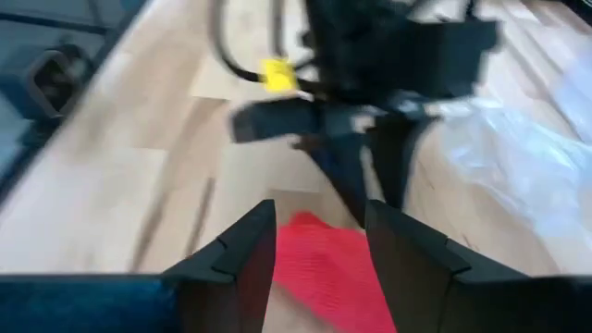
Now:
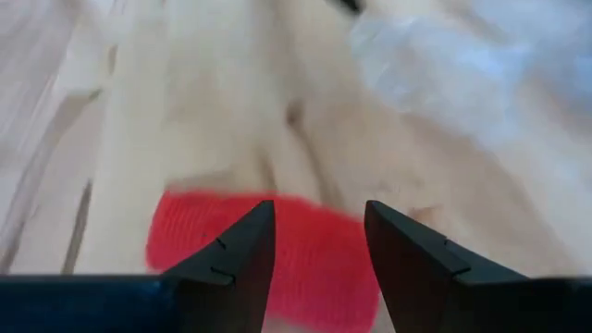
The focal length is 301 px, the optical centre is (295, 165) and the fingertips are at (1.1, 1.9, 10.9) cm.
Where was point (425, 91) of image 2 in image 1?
[497, 169]
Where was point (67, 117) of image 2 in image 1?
[200, 116]
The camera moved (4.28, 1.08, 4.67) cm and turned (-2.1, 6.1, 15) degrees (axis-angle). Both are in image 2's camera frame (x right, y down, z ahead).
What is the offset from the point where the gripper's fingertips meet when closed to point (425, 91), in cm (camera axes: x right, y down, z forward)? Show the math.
Same point in image 1: (497, 169)
Lens distortion: small
Corrected for the turn = (497, 169) rotated by (2.1, -6.1, -15) degrees = (448, 113)
Shift in x = 448 − 425 = 23 px
Pixels from centre = 448 − 295 = 153 px
Depth = (focal length × move right − pixels from centre × move ahead) / shift = (301 × 4.28 − 153 × 4.67) / 23 = (1288.28 − 714.51) / 23 = 573.77 / 23 = 24.9 cm
Right of the camera ≈ 11.0 cm
Down from the camera ≈ -6.2 cm
Offset = (right, down, depth) − fingertips = (11.0, -6.2, 24.9) − (1.1, 1.9, 10.9) = (9.9, -8.1, 14.0) cm
Between the fingers? no
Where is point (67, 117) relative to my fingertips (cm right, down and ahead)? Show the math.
Same point in image 1: (200, 116)
Lens distortion: small
Corrected for the turn = (200, 116) rotated by (2.1, -6.1, -15) degrees = (152, 134)
Shift in x = 152 − 67 = 85 px
Pixels from centre = 152 − 295 = -143 px
Depth = (focal length × move right − pixels from centre × move ahead) / shift = (301 × 4.28 − (-143) × 4.67) / 85 = (1288.28 − (-667.81)) / 85 = 1956.09 / 85 = 23.0 cm
Right of the camera ≈ -17.7 cm
Down from the camera ≈ -3.7 cm
Offset = (right, down, depth) − fingertips = (-17.7, -3.7, 23.0) − (1.1, 1.9, 10.9) = (-18.8, -5.6, 12.1) cm
Between the fingers? no
